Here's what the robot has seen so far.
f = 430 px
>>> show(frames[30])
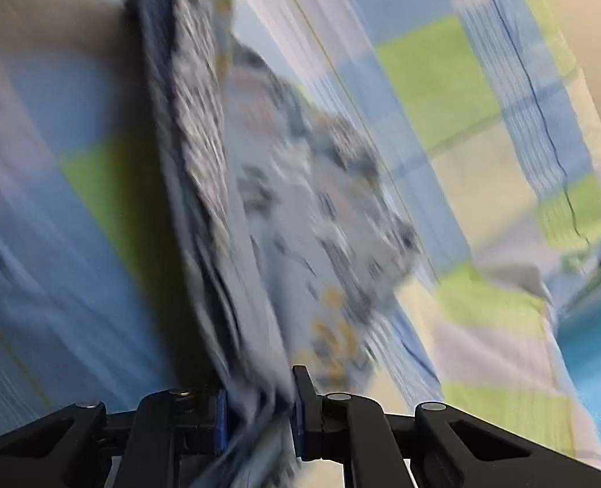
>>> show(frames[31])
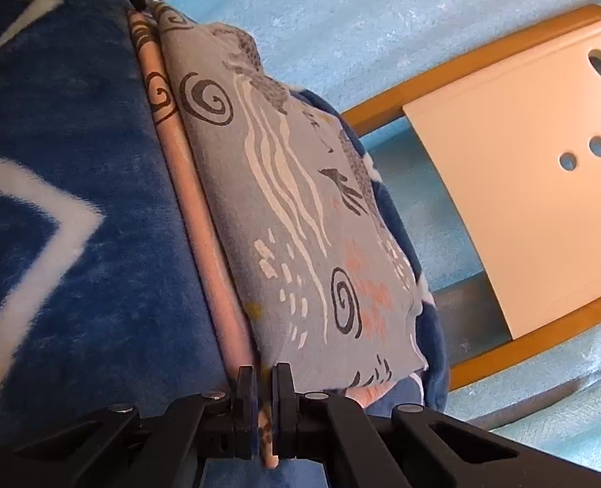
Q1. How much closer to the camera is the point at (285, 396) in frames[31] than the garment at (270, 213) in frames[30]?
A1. 0.104 m.

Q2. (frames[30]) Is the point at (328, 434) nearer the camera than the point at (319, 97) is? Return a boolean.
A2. True

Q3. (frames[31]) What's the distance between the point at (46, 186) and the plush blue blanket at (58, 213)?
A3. 0.013 m.

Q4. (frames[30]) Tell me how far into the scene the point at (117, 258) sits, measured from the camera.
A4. 0.147 m.

